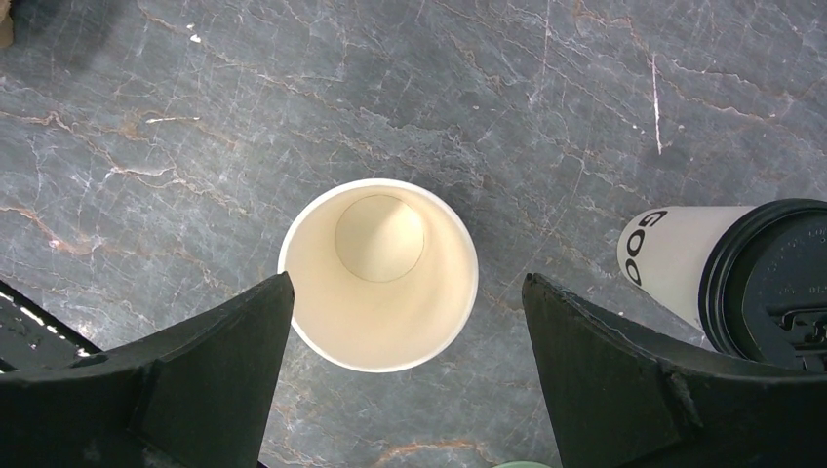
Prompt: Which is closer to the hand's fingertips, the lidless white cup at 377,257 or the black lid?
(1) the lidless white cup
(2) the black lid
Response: (1) the lidless white cup

